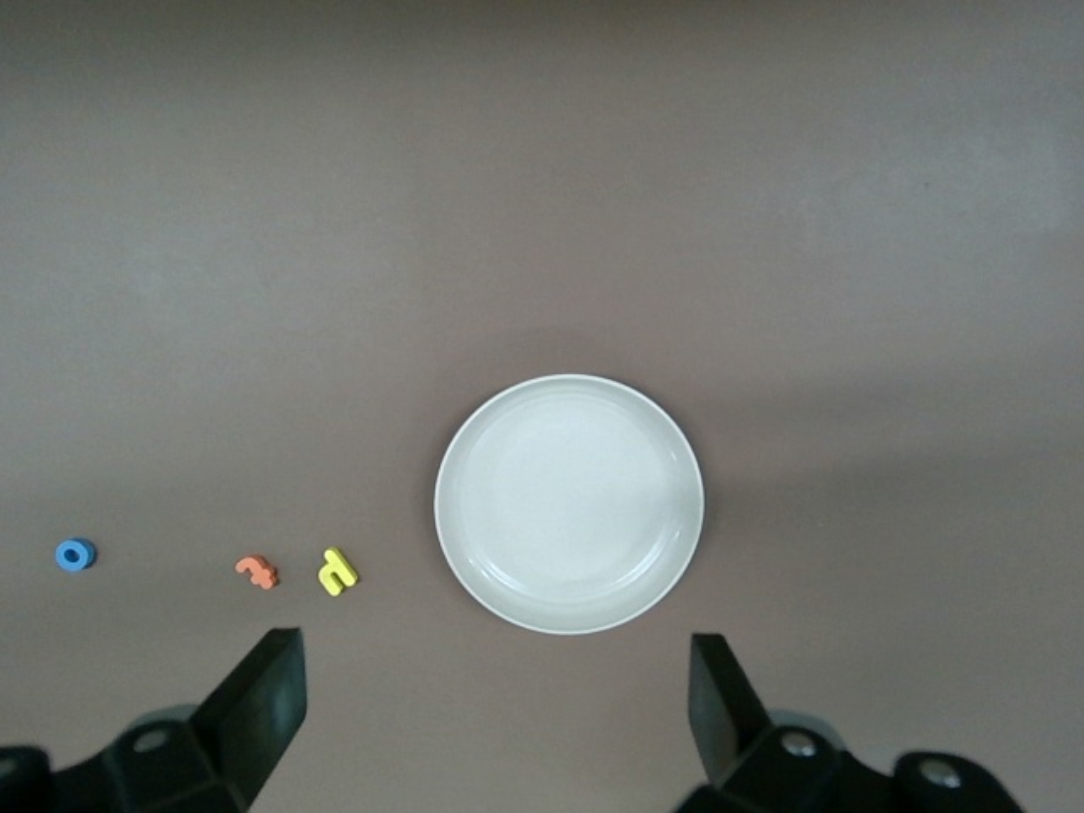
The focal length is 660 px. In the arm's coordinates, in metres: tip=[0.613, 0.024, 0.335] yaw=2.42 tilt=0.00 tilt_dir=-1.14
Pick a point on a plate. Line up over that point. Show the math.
Plate: pixel (569, 498)
Where the gripper would land: (529, 438)
Offset right in the image ≈ 0.030 m
Offset up in the image ≈ -0.048 m
Image right, in the arm's axes = (cos(yaw), sin(yaw)) = (cos(2.42), sin(2.42)) = (-0.751, 0.661)
Image up, in the arm's axes = (-sin(yaw), cos(yaw)) = (-0.661, -0.751)
Move = offset right × image right + offset up × image up = 0.030 × (-0.751, 0.661) + (-0.048) × (-0.661, -0.751) = (0.009, 0.056) m
Target = tip + move = (0.613, 0.024) + (0.009, 0.056) = (0.622, 0.080) m
Distance to move = √(0.009² + 0.056²) = 0.057 m
Lined up before moving (within 0.02 m)? 0.057 ≥ 0.02, so no
